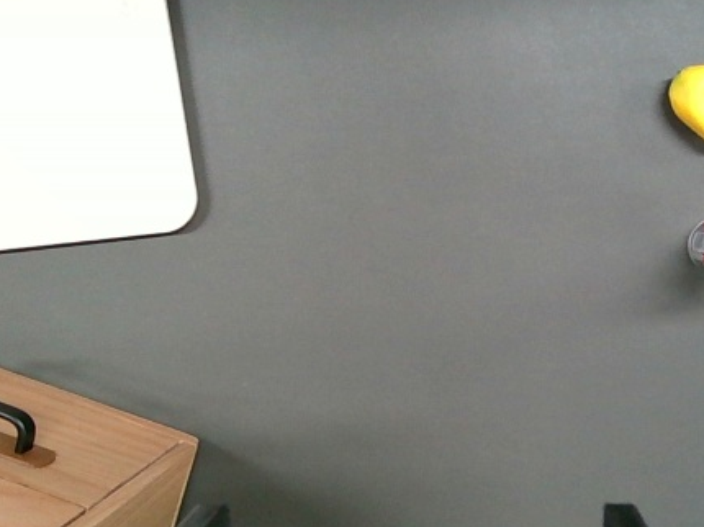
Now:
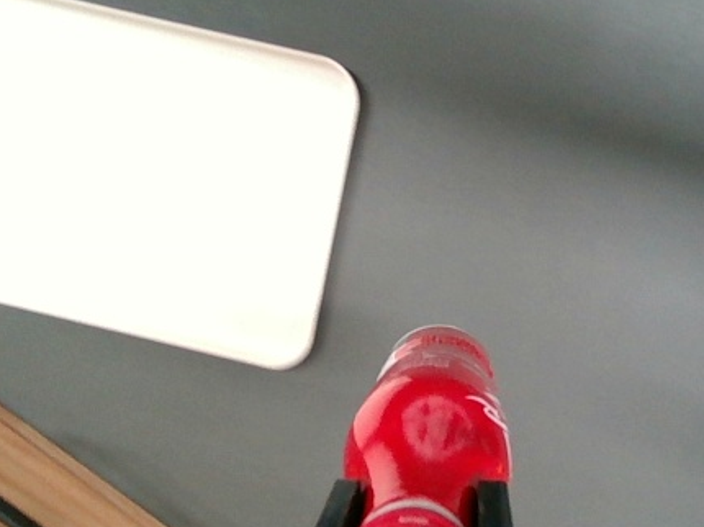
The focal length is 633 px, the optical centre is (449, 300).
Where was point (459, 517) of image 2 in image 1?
moved
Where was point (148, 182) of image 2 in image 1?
[15, 110]
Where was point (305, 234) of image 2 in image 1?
[159, 106]
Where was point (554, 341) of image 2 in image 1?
[404, 121]
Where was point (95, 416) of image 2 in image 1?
[44, 335]
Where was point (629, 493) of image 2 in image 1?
[526, 238]
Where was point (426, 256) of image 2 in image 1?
[267, 86]
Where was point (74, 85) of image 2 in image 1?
out of view
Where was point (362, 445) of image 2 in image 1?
moved
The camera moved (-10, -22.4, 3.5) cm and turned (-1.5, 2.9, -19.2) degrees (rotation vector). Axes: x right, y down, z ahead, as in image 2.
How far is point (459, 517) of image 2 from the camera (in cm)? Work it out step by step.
Match in image 1: it moved, so can't triangulate
Depth ≈ 13.5 cm
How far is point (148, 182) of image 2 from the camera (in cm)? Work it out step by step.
Match in image 1: (15, 110)
Lens distortion: small
Without the rotation = (15, 110) rotated by (1.5, -2.9, 19.2) degrees = (56, -59)
Shift in y = -59 - 182 = -241 px
Pixels from centre = -59 - 300 = -359 px
Depth = (focal length × move down - pixels from centre × move ahead) / shift = (633 × (-22.4) - (-359) × 3.5) / (-241) = (-14179.2 - (-1256.5)) / (-241) = -12922.7 / (-241) = 53.6 cm
